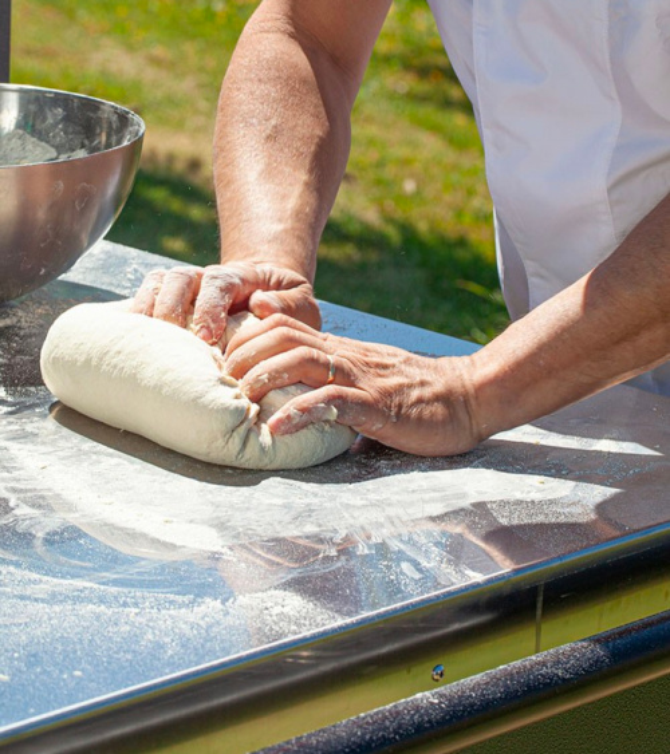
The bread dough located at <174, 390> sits 4.1 feet from the camera.
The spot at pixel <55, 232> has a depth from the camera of 4.6 feet.
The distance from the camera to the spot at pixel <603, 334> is 4.2 feet.
